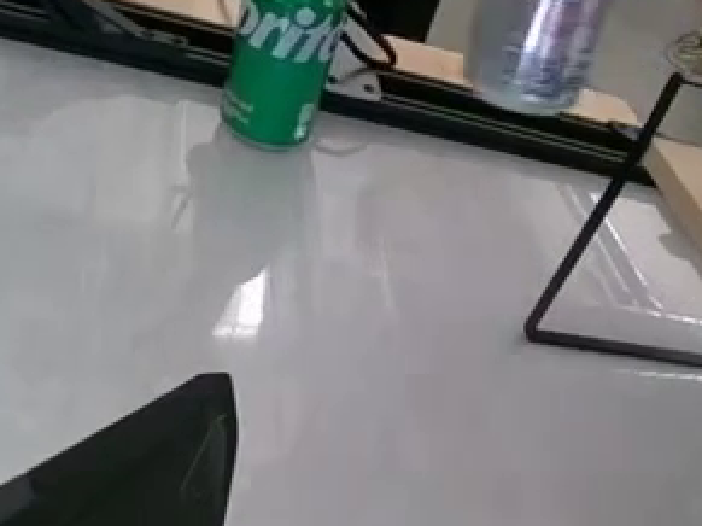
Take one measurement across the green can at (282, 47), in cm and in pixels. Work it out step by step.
True span ≈ 6.3 cm
Endpoints: (235, 37), (329, 57)
Span in pixels = sqrt((329 - 235)^2 + (57 - 37)^2) = 96 px
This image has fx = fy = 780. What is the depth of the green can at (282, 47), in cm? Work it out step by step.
Distance = focal length * true span / span in pixels = 780 * 6.3 / 96 = 51.2 cm
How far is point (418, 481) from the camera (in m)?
0.372
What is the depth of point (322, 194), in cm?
53.2
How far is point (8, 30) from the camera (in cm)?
54.9
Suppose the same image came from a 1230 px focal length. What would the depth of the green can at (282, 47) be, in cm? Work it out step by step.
Distance = focal length * true span / span in pixels = 1230 * 6.3 / 96 = 80.7 cm
